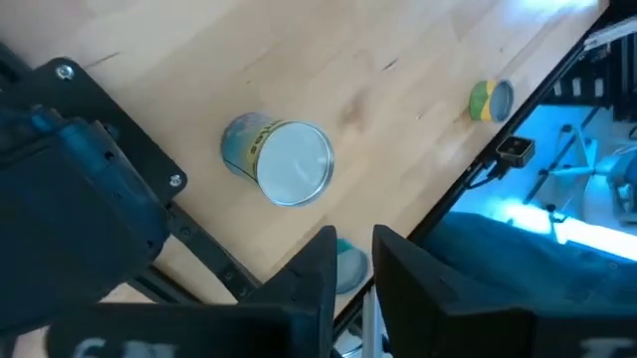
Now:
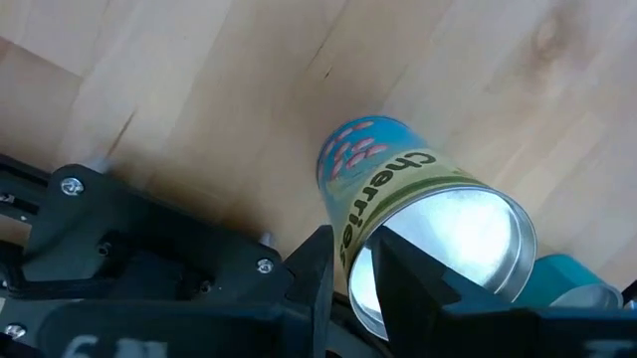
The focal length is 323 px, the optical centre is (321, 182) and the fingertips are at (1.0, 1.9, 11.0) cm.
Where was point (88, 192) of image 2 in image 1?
[73, 83]
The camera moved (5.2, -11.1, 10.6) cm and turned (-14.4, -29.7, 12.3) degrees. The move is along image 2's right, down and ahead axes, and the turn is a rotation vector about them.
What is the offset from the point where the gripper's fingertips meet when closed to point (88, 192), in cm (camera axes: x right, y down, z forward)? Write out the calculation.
Same point in image 1: (73, 83)
Lens distortion: small
Corrected for the turn = (73, 83) rotated by (14.4, 29.7, -12.3) degrees = (246, 52)
Disparity in x = 246 - 88 = 158 px
Pixels from centre = 246 - 321 = -75 px
Depth = (focal length * move right - pixels from centre * move ahead) / disparity = (323 * 5.2 - (-75) * 10.6) / 158 = (1679.6 - (-795)) / 158 = 2474.6 / 158 = 15.7 cm
Right of the camera ≈ -11.5 cm
Down from the camera ≈ 0.5 cm
Offset = (right, down, depth) - fingertips = (-11.5, 0.5, 15.7) - (1.0, 1.9, 11.0) = (-12.5, -1.4, 4.7) cm
Is that point where the fingertips would close? no
